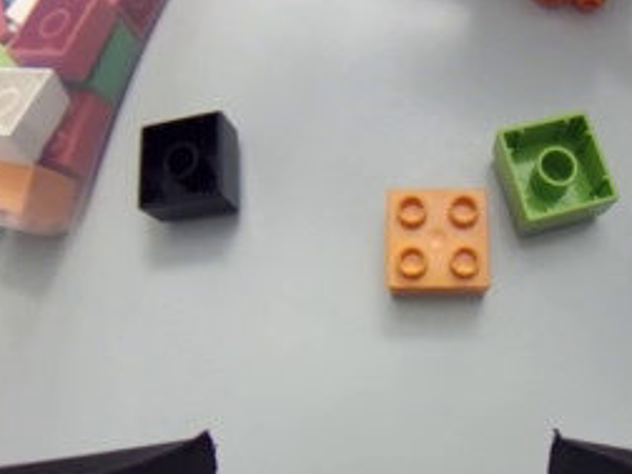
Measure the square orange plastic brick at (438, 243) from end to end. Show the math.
Physical size ≈ 3.2 cm
Endpoints: (438, 189), (438, 292)
Size in the image = 292 − 189 = 103 px
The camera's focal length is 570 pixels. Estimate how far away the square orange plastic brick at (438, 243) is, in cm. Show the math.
Distance = focal length × physical size ÷ size in the image = 570 × 3.2 ÷ 103 = 17.7 cm
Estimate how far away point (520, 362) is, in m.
0.185
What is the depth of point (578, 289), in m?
0.186
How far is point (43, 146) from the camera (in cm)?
17.3
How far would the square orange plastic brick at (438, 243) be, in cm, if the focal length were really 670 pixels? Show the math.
Distance = focal length × physical size ÷ size in the image = 670 × 3.2 ÷ 103 = 20.8 cm
